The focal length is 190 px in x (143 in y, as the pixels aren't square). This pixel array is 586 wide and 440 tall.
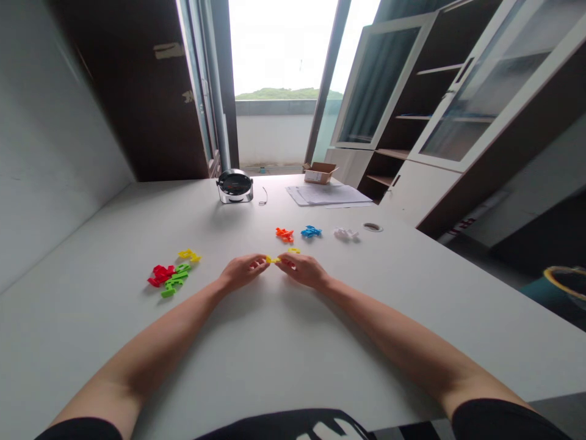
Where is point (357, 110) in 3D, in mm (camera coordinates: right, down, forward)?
(544, -1288, 1842)

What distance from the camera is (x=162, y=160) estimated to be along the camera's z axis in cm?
91.5

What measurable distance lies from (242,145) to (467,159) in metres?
2.742

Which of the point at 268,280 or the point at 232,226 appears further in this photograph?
the point at 232,226

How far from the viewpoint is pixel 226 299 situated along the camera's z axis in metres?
0.398

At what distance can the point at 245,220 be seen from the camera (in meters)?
0.710

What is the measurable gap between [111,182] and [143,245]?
524 mm

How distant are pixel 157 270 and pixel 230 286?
22.0 cm

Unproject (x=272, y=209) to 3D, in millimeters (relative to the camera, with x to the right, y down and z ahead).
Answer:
(-90, -56, 797)

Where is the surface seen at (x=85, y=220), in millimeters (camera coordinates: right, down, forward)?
(-793, 2, 576)

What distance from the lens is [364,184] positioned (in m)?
2.161

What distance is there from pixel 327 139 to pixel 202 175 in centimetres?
160.8

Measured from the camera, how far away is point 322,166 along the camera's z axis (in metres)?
1.090

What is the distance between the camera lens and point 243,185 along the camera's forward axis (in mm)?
766

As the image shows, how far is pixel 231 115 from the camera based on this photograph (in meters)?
1.681

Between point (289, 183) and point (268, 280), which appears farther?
point (289, 183)

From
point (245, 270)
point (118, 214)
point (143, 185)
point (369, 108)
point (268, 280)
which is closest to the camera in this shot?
point (245, 270)

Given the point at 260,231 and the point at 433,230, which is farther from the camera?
the point at 433,230

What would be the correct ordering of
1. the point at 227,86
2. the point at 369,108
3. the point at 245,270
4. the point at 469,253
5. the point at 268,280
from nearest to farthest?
the point at 245,270 < the point at 268,280 < the point at 227,86 < the point at 369,108 < the point at 469,253

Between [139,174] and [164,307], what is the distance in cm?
101.3

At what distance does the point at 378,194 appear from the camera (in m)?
2.099

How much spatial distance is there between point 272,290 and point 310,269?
111mm

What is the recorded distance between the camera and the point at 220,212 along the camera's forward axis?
30.07 inches
